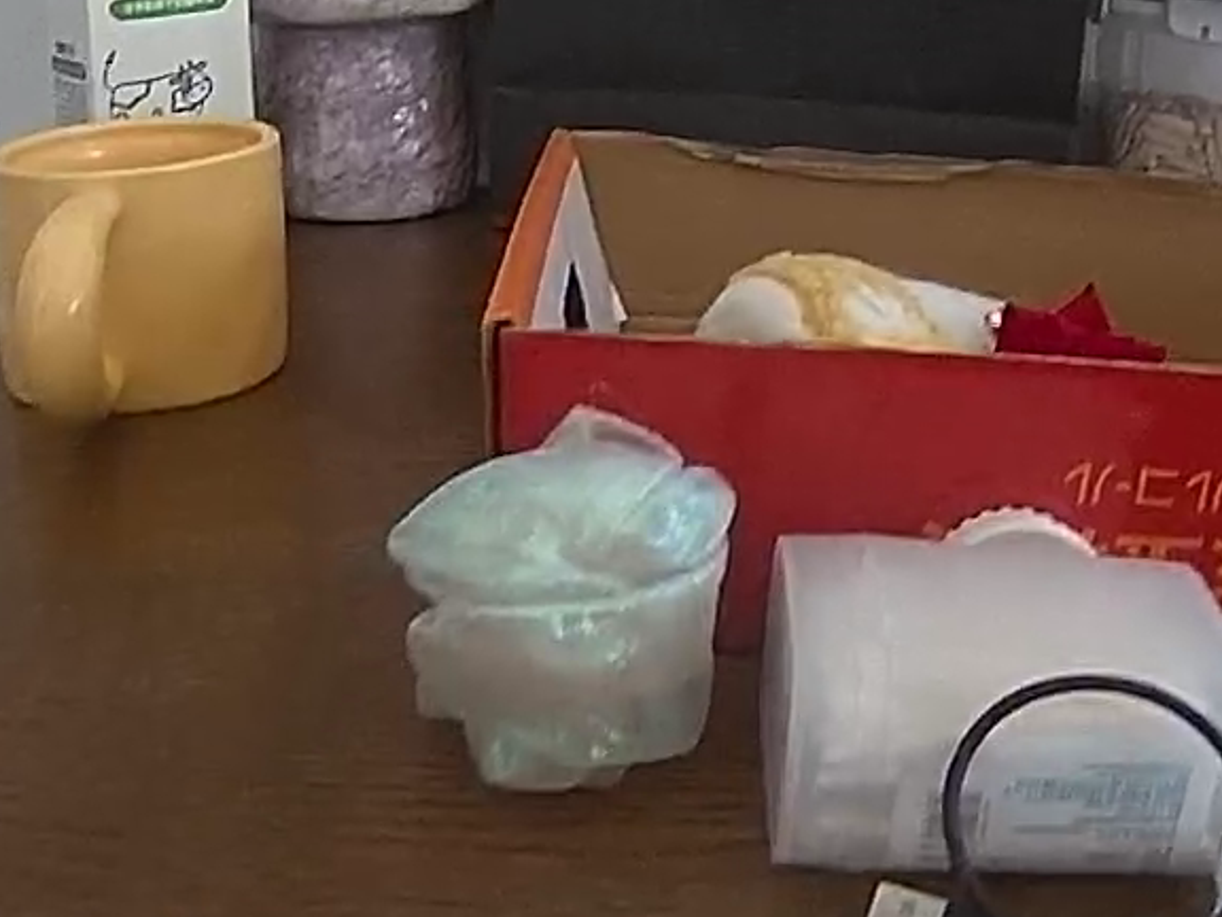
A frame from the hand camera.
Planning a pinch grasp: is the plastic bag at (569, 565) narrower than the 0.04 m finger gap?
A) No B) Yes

A)

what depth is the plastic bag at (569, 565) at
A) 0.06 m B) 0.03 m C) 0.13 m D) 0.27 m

D)

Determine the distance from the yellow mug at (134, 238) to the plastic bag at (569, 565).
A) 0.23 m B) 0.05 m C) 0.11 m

A)

